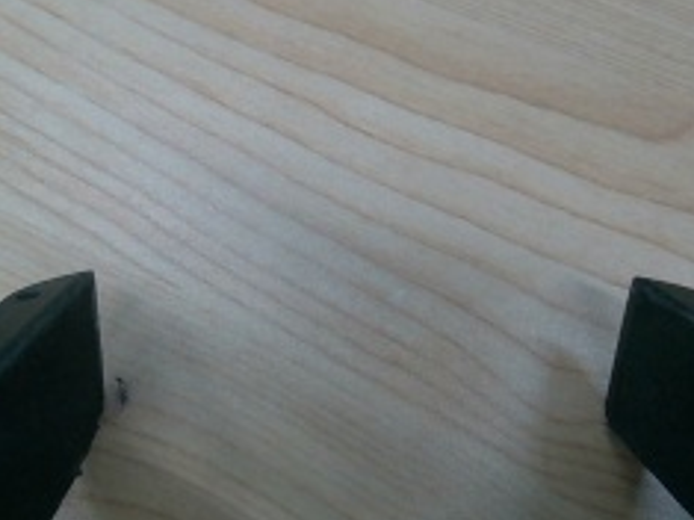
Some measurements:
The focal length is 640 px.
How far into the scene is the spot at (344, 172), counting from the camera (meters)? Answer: approximately 0.125 m
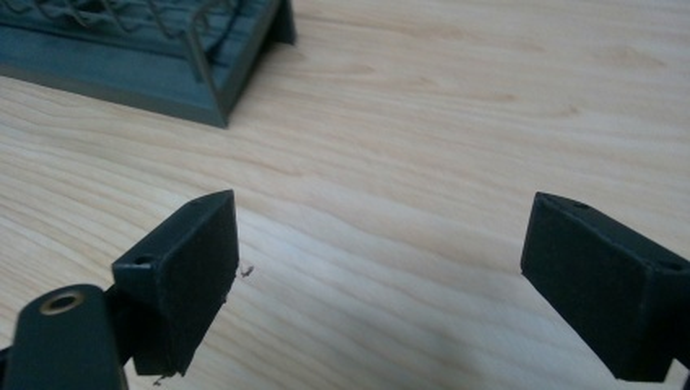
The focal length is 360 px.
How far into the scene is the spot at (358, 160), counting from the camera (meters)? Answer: approximately 0.177 m
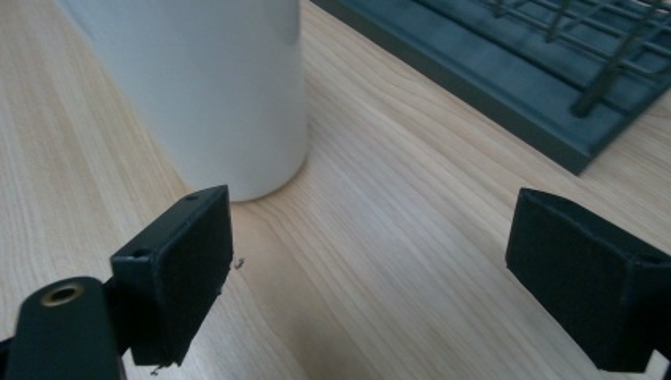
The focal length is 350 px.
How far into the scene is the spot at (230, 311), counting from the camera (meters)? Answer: approximately 0.133 m
